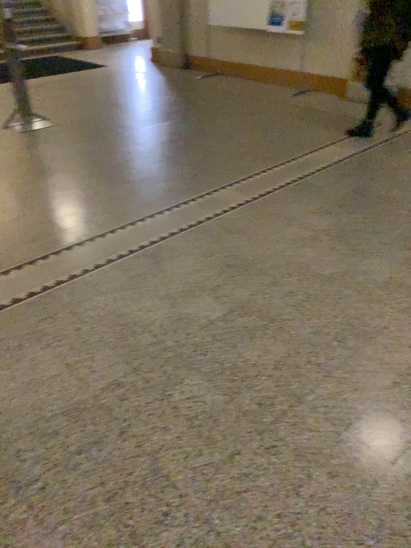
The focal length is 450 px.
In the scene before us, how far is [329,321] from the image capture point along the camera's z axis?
2.23 metres

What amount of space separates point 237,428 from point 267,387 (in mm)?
243

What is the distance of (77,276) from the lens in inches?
104

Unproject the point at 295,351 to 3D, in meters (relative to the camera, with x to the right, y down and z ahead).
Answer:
(0.41, 0.38, 2.07)

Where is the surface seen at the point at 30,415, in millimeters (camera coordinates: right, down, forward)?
(-690, 582, 1790)

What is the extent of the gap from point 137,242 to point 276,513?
1.91 metres

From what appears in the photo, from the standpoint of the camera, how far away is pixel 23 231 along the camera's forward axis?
312cm

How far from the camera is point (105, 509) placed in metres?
1.46

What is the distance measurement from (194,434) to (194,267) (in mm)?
1163

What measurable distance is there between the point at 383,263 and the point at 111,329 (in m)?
1.61

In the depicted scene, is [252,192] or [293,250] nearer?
[293,250]

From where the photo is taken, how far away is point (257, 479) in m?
1.54

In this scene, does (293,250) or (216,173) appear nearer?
(293,250)

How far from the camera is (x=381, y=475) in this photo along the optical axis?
154 centimetres

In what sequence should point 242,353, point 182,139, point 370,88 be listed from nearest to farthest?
point 242,353 < point 370,88 < point 182,139

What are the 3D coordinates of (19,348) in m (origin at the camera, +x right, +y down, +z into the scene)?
(-0.87, 0.38, 2.12)

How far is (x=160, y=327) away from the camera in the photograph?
2227 mm

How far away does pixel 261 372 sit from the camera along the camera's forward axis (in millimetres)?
1962

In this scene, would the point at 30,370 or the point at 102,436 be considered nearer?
the point at 102,436

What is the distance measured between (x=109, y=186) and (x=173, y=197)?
1.92ft

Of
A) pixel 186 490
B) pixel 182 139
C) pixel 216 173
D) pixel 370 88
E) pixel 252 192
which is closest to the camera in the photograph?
pixel 186 490

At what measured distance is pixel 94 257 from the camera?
9.22 feet

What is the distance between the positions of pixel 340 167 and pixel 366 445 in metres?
2.87
